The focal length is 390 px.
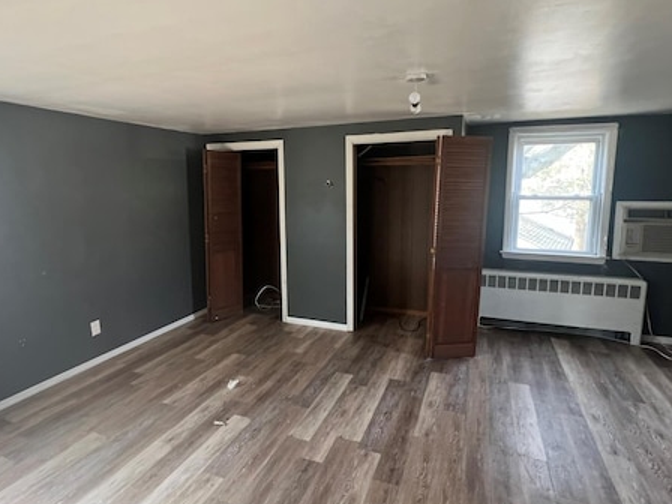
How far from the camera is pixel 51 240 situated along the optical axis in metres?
2.91

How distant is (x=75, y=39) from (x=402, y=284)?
152 inches

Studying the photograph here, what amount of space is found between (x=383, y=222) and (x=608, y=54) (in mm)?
2957

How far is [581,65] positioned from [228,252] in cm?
365

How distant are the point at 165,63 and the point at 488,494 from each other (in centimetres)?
267

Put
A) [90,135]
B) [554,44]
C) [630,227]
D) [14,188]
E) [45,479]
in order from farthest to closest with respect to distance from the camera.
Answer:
[630,227], [90,135], [14,188], [45,479], [554,44]

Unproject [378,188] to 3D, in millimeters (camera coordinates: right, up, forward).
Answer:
(499, 766, 4543)

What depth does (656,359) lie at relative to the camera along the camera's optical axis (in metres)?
3.52

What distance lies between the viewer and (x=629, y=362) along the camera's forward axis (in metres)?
3.47

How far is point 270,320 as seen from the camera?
4.45 meters

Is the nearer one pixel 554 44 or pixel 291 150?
pixel 554 44

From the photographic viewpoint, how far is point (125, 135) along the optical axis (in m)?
3.42

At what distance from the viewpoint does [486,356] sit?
3581 millimetres

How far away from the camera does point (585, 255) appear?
3946 mm

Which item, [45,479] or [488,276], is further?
[488,276]

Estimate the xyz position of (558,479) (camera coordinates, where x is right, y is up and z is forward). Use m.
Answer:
(1.18, -1.21, 2.13)

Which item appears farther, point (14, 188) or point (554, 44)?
point (14, 188)

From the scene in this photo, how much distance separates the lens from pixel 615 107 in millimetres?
3240

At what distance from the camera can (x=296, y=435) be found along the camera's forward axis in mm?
2450

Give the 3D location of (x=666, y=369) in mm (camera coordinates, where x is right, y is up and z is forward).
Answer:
(2761, -974, 3332)

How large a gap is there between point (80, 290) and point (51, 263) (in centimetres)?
32

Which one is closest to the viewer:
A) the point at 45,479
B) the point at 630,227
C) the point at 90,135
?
the point at 45,479

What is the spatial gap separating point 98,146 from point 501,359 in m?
3.97
